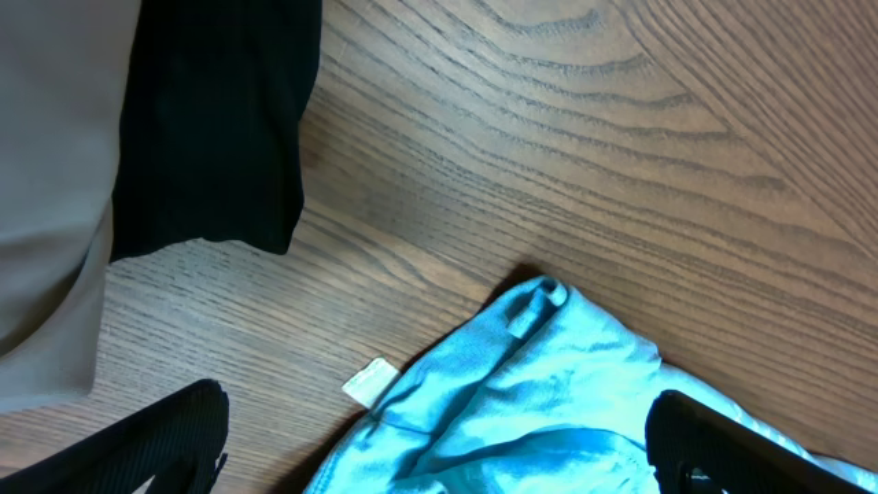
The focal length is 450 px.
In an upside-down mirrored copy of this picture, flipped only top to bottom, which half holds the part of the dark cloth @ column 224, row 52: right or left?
Left.
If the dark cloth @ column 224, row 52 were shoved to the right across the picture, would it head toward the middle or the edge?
The middle.
